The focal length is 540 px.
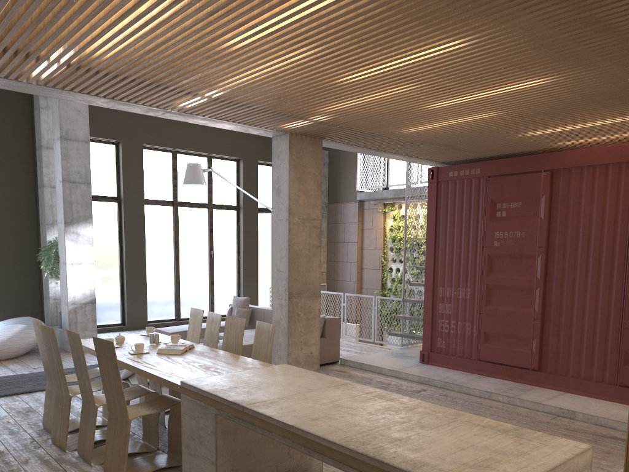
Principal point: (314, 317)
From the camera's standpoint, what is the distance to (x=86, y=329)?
9.95 meters

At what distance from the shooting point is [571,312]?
6.92 meters

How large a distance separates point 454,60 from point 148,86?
250 cm

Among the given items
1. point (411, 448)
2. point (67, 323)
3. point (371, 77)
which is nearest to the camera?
point (411, 448)

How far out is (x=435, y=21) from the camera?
3210 mm

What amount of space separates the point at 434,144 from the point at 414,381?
10.9 ft

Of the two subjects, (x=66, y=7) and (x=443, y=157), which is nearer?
(x=66, y=7)

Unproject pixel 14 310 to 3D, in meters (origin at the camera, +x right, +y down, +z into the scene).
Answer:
(-5.93, -0.13, 10.65)

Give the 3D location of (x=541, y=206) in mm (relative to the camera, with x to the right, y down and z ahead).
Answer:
(2988, -1453, 7092)

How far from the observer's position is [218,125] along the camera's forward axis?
232 inches

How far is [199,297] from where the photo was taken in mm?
13911

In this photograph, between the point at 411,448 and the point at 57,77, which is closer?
the point at 411,448

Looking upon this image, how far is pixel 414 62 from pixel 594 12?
3.97 feet

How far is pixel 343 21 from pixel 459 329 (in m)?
5.74

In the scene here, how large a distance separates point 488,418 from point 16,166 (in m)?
10.5

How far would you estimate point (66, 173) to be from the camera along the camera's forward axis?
31.0 feet

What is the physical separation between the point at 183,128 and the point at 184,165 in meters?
0.86

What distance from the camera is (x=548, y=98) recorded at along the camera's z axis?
15.5 ft

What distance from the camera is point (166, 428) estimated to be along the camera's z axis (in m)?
5.75

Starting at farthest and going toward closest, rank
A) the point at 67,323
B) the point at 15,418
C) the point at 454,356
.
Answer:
the point at 67,323, the point at 454,356, the point at 15,418

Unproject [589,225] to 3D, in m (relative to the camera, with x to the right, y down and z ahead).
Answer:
(3.41, -1.14, 6.67)

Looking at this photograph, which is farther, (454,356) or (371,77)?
(454,356)

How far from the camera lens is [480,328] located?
7937 millimetres
